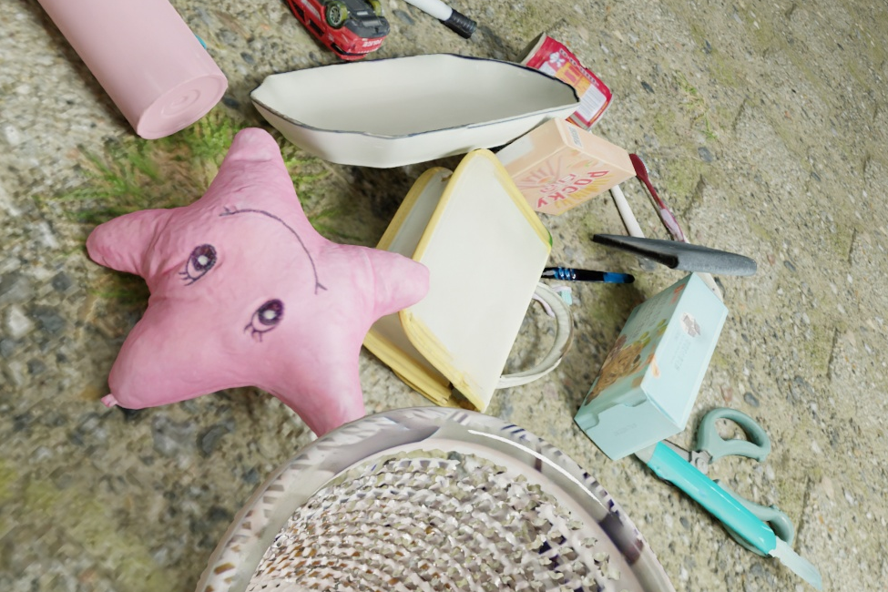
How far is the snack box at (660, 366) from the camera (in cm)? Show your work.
Endpoints: (704, 281), (610, 458)
Real size ≈ 16.6 cm
Size in the image = √((704 − 610)² + (458 − 281)²) = 200 px
Focal length ≈ 840 px
Distance from the camera = focal length × real size / size in the image = 840 × 16.6 / 200 = 69.7 cm
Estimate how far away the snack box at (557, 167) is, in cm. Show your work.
Endpoints: (527, 202), (625, 150)
Real size ≈ 9.2 cm
Size in the image = √((625 − 527)² + (202 − 150)²) = 111 px
Distance from the camera = focal length × real size / size in the image = 840 × 9.2 / 111 = 69.6 cm
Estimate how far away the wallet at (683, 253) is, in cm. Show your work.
Endpoints: (593, 241), (756, 268)
Real size ≈ 15.0 cm
Size in the image = √((756 − 593)² + (268 − 241)²) = 165 px
Distance from the camera = focal length × real size / size in the image = 840 × 15.0 / 165 = 76.4 cm
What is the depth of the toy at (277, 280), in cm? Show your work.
Endpoints: (98, 263), (420, 263)
Real size ≈ 18.1 cm
Size in the image = 420 − 98 = 322 px
Distance from the camera = focal length × real size / size in the image = 840 × 18.1 / 322 = 47.2 cm
